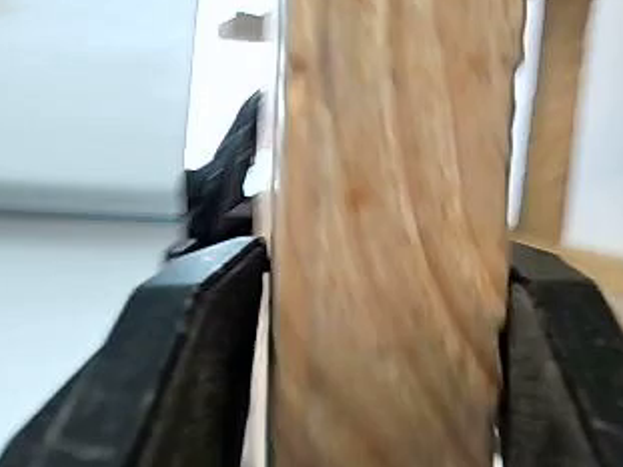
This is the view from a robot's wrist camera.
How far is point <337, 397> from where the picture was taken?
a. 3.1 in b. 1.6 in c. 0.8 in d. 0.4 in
a. 3.1 in
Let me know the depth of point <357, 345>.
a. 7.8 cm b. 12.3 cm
a. 7.8 cm
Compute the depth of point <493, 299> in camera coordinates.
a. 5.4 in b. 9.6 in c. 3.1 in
c. 3.1 in
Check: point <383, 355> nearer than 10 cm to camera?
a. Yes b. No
a. Yes
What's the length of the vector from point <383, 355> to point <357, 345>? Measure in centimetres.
0.4 cm
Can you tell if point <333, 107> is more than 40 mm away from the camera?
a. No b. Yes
b. Yes
